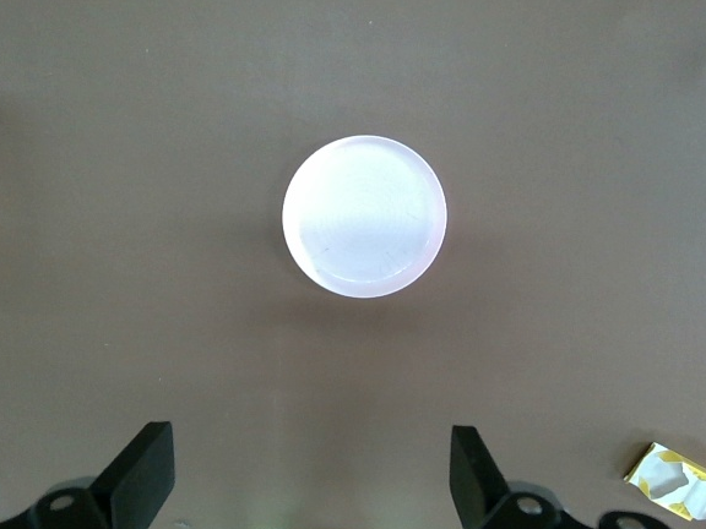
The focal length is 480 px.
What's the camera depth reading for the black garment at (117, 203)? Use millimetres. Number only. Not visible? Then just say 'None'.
None
